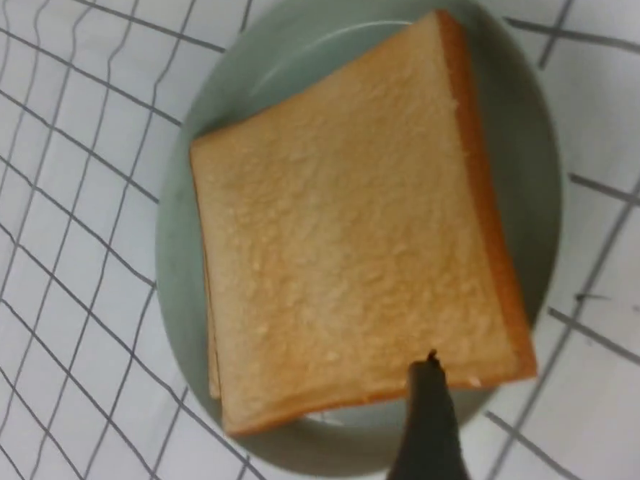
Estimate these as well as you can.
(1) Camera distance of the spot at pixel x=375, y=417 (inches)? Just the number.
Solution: 9.6
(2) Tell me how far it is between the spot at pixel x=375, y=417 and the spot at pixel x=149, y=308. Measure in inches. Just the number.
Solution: 5.7
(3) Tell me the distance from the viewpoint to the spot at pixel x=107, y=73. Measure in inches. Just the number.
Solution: 15.2
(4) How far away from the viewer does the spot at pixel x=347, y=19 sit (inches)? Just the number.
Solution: 9.8
